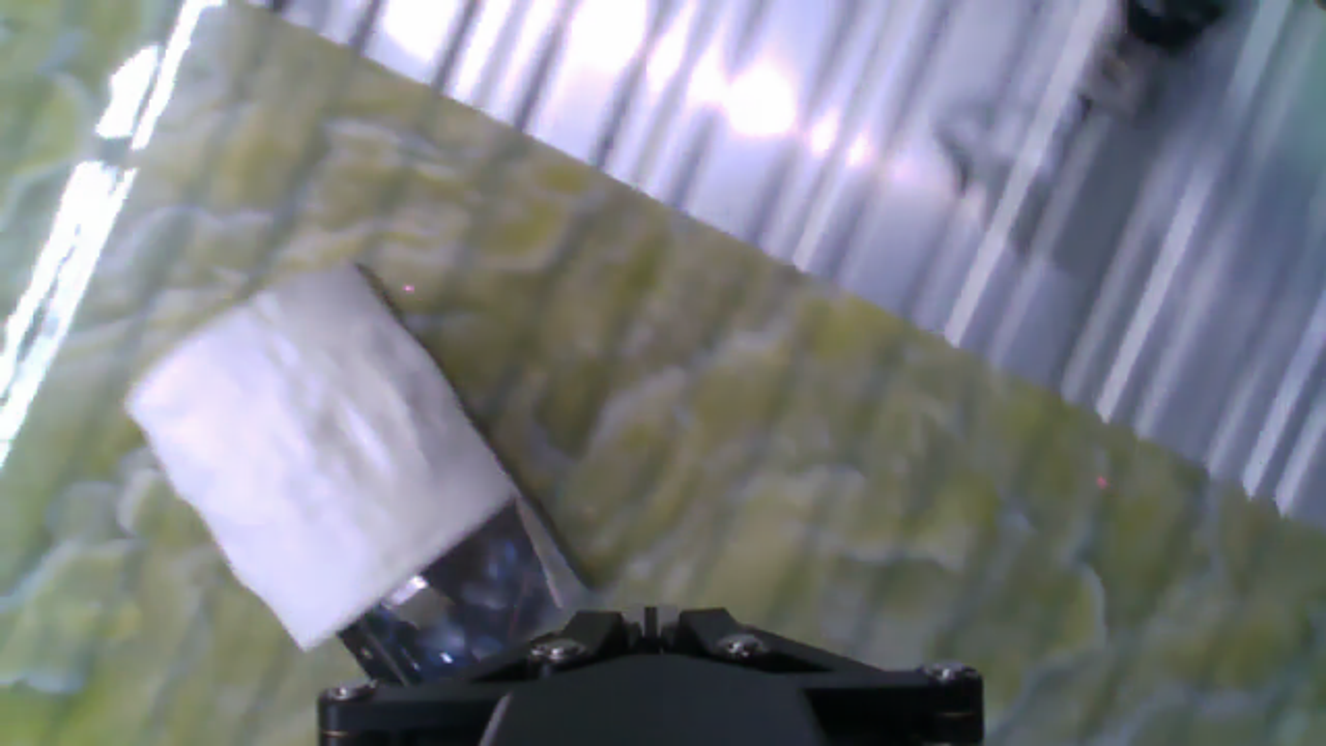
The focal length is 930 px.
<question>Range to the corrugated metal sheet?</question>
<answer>17.4 inches</answer>
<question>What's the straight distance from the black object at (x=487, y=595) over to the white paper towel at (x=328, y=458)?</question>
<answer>5.4 inches</answer>
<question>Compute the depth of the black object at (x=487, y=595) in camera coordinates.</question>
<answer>16.7 inches</answer>
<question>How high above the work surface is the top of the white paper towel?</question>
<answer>4.6 inches</answer>
